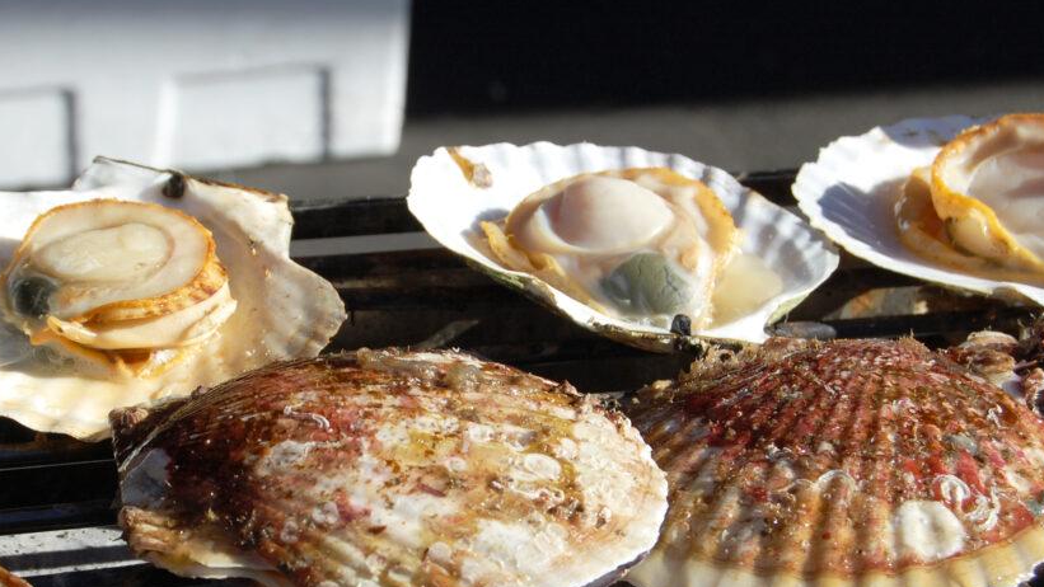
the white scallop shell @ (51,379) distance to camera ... 19.6 inches.
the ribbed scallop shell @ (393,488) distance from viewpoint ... 16.2 inches.
